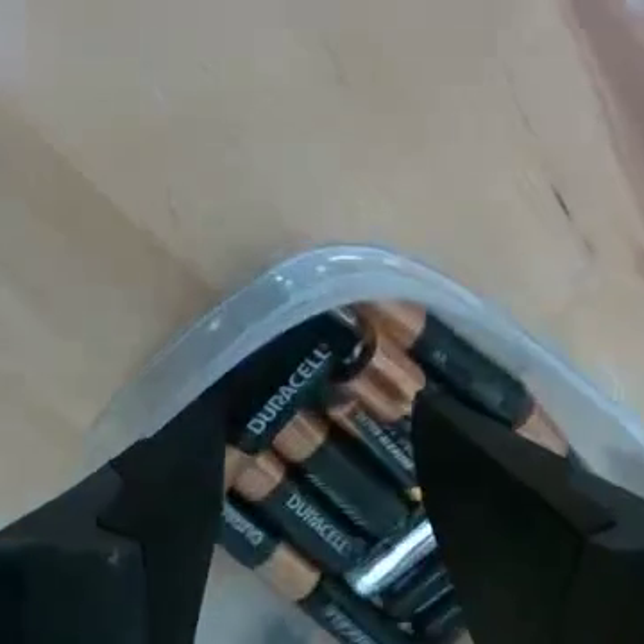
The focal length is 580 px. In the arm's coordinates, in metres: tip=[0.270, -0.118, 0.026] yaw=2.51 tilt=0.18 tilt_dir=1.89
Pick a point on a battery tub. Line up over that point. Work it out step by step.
Battery tub: pixel (462, 296)
Where the gripper would land: (318, 375)
Gap right in the picture ≈ 0.037 m
Gap up in the picture ≈ 0.010 m
Picture right, in the arm's axes = (cos(yaw), sin(yaw)) = (cos(2.51), sin(2.51)) = (-0.807, 0.590)
Picture up, in the arm's axes = (-sin(yaw), cos(yaw)) = (-0.590, -0.807)
Move = gap right × picture right + gap up × picture up = 0.037 × (-0.807, 0.590) + 0.010 × (-0.590, -0.807) = (-0.036, 0.014) m
Goal = tip + move = (0.270, -0.118) + (-0.036, 0.014) = (0.234, -0.104) m
Distance to move = √((-0.036)² + 0.014²) = 0.039 m
Lined up before moving (within 0.02 m)? 0.039 ≥ 0.02, so no
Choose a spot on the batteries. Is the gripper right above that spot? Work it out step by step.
Batteries: pixel (310, 455)
Where the gripper would land: (318, 375)
Gap right in the picture ≈ -0.001 m
Gap up in the picture ≈ -0.018 m
Picture right, in the arm's axes = (cos(yaw), sin(yaw)) = (cos(2.51), sin(2.51)) = (-0.807, 0.590)
Picture up, in the arm's axes = (-sin(yaw), cos(yaw)) = (-0.590, -0.807)
Move = gap right × picture right + gap up × picture up = -0.001 × (-0.807, 0.590) + (-0.018) × (-0.590, -0.807) = (0.011, 0.014) m
Goal = tip + move = (0.270, -0.118) + (0.011, 0.014) = (0.281, -0.104) m
Distance to move = √(0.011² + 0.014²) = 0.018 m
Lined up (within 0.02 m)? 0.018 < 0.02, so yes
